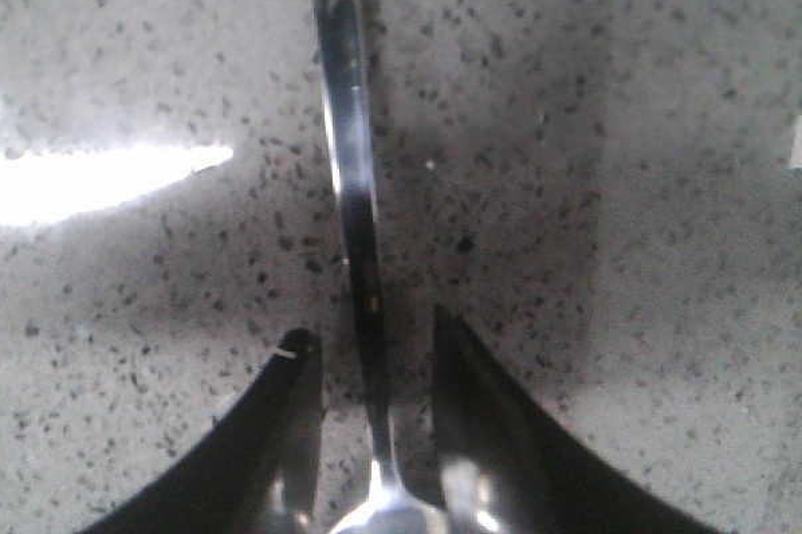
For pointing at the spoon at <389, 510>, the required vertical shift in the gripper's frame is down.
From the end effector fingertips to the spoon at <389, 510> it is 4.2 centimeters.
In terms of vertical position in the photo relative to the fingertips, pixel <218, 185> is further up.
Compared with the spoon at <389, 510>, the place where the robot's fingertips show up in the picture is higher.
